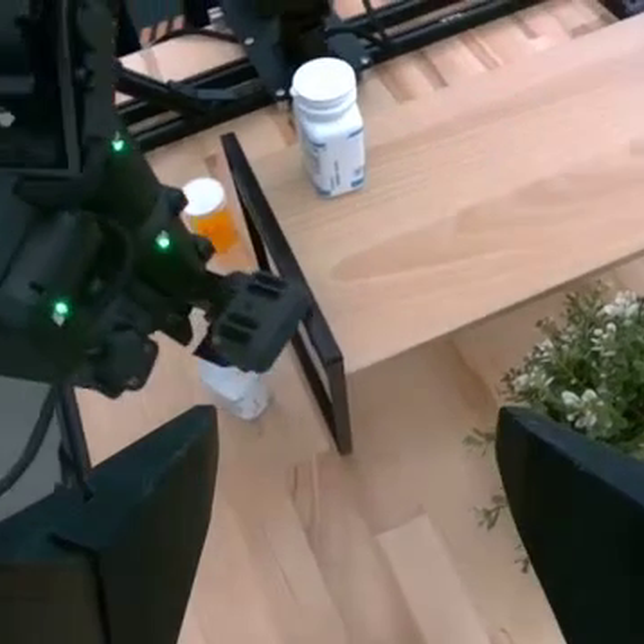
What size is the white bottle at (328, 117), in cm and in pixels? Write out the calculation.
True size ≈ 9.0 cm
Endpoints: (319, 58), (340, 193)
Size in the image = √((340 − 319)² + (193 − 58)²) = 137 px
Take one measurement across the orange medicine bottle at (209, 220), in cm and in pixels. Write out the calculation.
True size ≈ 7.5 cm
Endpoints: (196, 178), (220, 252)
Size in the image = √((220 − 196)² + (252 − 178)²) = 78 px
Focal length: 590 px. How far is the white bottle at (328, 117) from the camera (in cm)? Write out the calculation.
Distance = focal length × true size / size in the image = 590 × 9.0 / 137 = 38.8 cm
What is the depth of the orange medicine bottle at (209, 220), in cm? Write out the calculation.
Distance = focal length × true size / size in the image = 590 × 7.5 / 78 = 56.7 cm
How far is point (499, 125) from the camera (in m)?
0.448
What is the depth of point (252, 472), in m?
0.485
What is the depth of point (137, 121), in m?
0.683
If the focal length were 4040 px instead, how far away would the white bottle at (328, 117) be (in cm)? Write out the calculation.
Distance = focal length × true size / size in the image = 4040 × 9.0 / 137 = 265.4 cm
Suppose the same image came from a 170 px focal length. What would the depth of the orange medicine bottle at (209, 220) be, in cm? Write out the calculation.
Distance = focal length × true size / size in the image = 170 × 7.5 / 78 = 16.3 cm
